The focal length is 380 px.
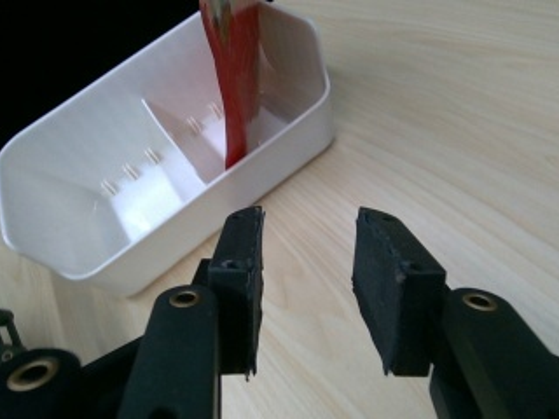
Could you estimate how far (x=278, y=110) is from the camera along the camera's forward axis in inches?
13.88

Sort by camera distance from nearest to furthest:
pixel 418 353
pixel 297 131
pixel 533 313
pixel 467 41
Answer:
pixel 418 353 → pixel 533 313 → pixel 297 131 → pixel 467 41

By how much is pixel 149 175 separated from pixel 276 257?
0.170m

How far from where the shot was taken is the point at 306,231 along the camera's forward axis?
0.269 meters

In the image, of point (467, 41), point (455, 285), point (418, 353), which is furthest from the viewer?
point (467, 41)

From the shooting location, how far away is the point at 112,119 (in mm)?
324

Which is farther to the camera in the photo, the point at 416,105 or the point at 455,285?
the point at 416,105

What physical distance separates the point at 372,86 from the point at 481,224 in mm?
162

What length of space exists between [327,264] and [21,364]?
0.675ft

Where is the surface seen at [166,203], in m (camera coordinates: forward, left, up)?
(0.333, 0.100, 0.005)

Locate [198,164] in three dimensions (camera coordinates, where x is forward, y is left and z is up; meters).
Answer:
(0.339, 0.073, 0.040)

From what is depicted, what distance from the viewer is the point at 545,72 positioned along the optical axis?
11.03 inches

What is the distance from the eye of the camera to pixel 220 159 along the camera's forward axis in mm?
347

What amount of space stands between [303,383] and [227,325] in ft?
0.513

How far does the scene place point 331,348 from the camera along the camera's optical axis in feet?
0.712

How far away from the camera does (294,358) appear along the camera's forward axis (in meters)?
0.220

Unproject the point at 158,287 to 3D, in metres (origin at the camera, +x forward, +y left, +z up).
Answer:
(0.282, 0.091, -0.058)

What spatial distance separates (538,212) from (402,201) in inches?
3.03

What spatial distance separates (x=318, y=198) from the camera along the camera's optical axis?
28.2 cm

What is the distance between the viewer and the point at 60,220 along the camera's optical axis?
0.975ft

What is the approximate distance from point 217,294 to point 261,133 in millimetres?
287

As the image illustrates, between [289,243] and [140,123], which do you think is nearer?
[289,243]

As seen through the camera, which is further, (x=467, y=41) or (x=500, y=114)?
(x=467, y=41)
